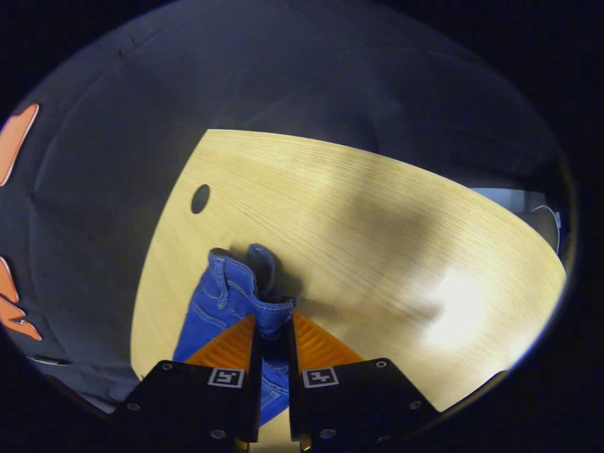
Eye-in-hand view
Guess how far the spot at (354,343) is from the lens. Roughly is fine.
~5 inches
Depth reading at the spot at (394,339)? Roughly is fine.
~5 inches
Tell me how far into the scene the spot at (301,344) sits, measured from the camera. Roughly is fine.
~4 inches
